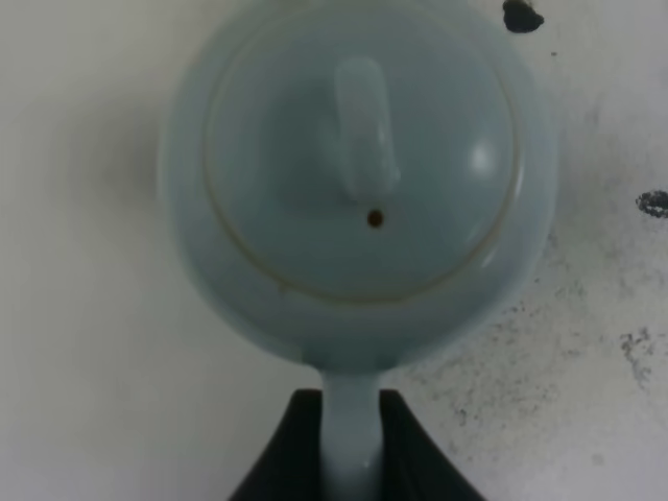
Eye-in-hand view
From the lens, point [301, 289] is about 16.5 cm away.
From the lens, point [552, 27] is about 18.7 cm away.
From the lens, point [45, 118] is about 21.4 cm away.
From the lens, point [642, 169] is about 18.5 cm away.
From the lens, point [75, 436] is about 21.8 cm away.
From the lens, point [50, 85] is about 21.3 cm away.
